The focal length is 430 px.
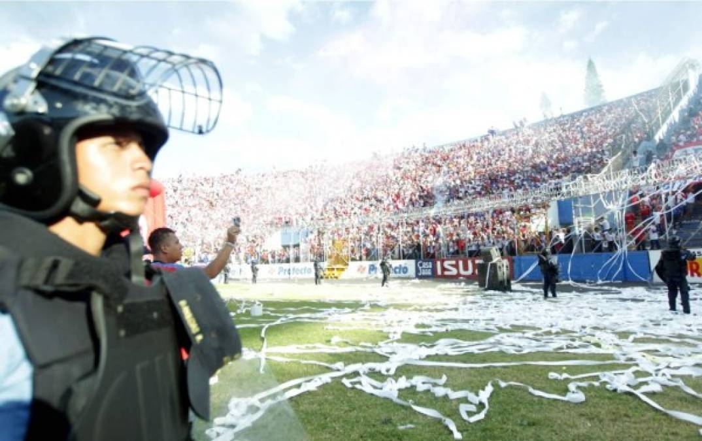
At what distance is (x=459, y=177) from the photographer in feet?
109

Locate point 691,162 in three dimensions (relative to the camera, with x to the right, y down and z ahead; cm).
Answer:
(1314, -225, 1669)

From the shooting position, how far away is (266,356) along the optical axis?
20.7 ft

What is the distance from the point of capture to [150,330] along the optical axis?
137 cm

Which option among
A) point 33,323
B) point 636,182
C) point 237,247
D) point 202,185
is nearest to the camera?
point 33,323

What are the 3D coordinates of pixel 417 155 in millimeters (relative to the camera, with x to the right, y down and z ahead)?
(6190, -6039, 39906)

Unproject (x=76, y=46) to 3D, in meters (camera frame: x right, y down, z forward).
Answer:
(-0.88, -0.56, 1.38)

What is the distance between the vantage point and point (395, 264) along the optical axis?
27969 mm

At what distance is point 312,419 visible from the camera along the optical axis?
392cm

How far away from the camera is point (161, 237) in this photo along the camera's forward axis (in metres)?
4.64

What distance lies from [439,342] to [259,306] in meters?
5.86

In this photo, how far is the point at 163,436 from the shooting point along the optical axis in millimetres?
1321

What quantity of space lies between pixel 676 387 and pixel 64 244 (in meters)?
5.72

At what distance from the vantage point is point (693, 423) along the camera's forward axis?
365 cm

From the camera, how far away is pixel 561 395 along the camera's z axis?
446 cm

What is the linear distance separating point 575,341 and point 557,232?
1588 cm

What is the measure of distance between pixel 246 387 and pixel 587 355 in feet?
16.4

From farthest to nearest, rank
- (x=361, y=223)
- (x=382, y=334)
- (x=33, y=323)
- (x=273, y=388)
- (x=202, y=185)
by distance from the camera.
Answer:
(x=202, y=185) > (x=361, y=223) > (x=382, y=334) > (x=273, y=388) > (x=33, y=323)

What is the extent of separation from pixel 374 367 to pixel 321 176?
3979cm

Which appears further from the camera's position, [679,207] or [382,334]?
[679,207]

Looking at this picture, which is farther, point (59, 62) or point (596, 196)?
point (596, 196)

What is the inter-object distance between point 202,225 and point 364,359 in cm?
4521

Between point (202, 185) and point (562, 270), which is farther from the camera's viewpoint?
point (202, 185)
